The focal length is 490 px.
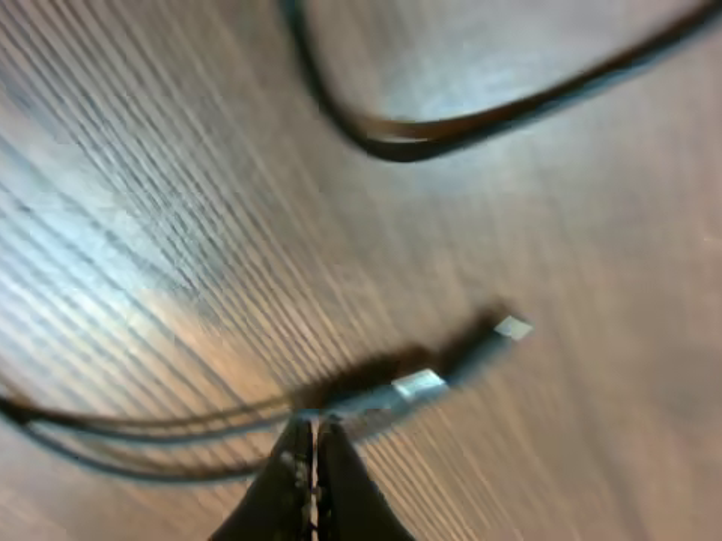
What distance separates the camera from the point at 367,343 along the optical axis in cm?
15.2

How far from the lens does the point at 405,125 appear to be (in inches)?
4.65

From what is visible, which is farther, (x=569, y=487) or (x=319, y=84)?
(x=569, y=487)

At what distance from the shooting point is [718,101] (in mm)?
123

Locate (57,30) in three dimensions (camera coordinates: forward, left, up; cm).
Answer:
(9.9, 6.5, 5.2)

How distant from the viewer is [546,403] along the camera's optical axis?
0.569 ft

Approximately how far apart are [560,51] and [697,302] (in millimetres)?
92

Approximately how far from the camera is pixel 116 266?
0.13m

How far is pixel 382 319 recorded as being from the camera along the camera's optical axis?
0.485ft

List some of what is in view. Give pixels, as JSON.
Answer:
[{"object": "cable", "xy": [169, 439]}]

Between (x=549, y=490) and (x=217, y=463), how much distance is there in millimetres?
132

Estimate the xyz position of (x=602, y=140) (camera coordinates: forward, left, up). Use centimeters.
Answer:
(12.5, -5.9, 3.2)

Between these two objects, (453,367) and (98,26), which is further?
(453,367)

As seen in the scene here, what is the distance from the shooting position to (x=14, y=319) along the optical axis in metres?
0.14

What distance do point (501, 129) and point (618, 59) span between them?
2.9 cm

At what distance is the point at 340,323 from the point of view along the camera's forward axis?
14.8 cm

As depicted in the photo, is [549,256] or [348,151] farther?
[549,256]
